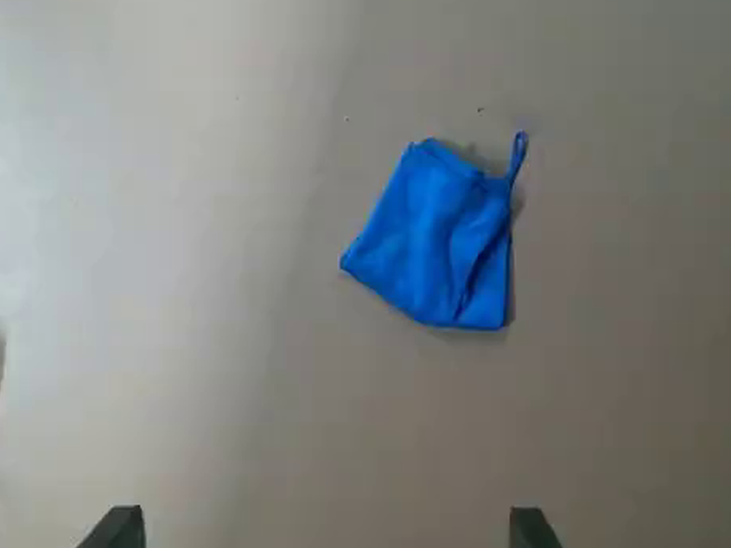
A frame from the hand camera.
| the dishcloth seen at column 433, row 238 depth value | 56.9 centimetres |
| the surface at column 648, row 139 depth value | 57.5 centimetres |
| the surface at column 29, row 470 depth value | 60.4 centimetres |
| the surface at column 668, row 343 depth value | 59.8 centimetres |
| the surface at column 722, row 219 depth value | 58.4 centimetres |
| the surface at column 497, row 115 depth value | 57.1 centimetres |
